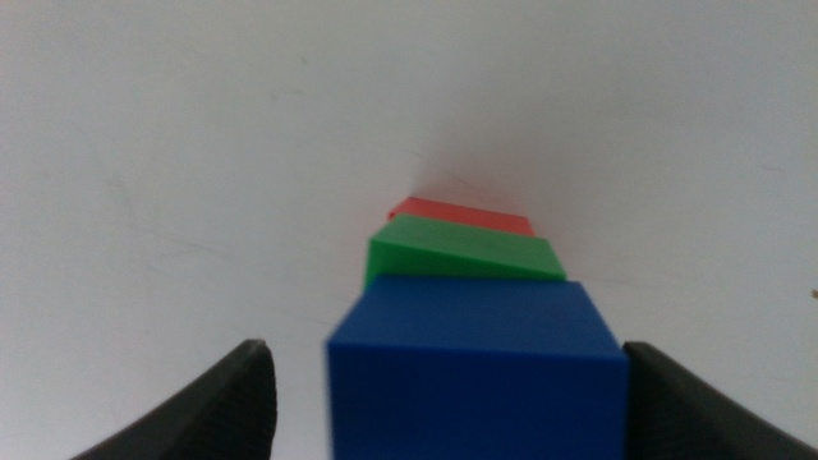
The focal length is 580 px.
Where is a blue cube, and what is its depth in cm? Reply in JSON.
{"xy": [478, 363], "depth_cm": 11.0}
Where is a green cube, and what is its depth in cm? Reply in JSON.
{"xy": [422, 247], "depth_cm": 16.1}
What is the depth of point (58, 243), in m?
0.256
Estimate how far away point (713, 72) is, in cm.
21.6
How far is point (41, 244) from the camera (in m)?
0.258
